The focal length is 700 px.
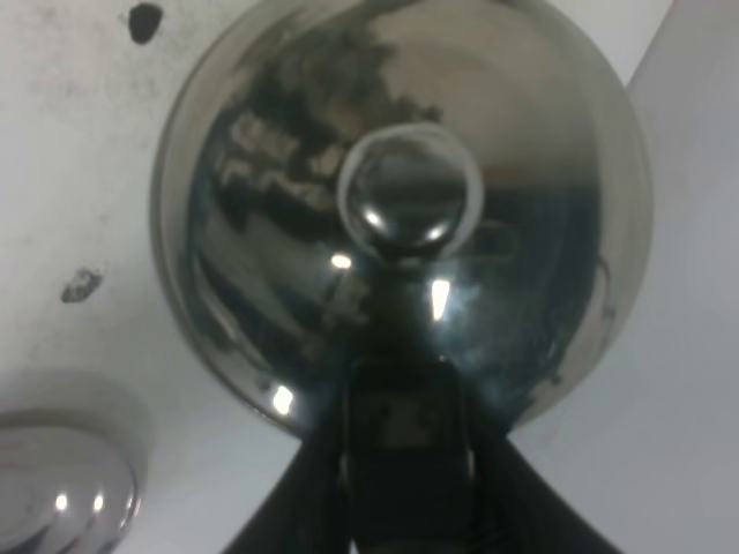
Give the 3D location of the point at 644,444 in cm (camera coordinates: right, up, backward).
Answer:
(14.1, -8.6, -36.8)

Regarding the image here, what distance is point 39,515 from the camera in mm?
239

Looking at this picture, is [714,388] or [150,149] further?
[714,388]

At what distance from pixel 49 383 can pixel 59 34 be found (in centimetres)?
10.7

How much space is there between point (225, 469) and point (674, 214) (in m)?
0.239

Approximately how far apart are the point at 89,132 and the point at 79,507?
136 mm

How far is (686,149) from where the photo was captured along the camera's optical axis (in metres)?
0.334

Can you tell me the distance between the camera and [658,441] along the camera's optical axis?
14.49 inches

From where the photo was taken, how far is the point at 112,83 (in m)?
0.176

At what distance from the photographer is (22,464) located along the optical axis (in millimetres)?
222

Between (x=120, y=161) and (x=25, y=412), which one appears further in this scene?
(x=25, y=412)

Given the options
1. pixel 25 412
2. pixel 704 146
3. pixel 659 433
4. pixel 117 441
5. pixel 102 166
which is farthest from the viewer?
pixel 659 433

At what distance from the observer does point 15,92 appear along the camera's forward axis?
165mm

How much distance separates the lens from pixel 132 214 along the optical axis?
0.199 metres

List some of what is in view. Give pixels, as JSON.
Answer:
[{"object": "domed lid", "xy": [290, 231]}]

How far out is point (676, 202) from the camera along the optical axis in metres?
0.341

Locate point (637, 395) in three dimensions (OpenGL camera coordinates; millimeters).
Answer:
(136, -60, -362)
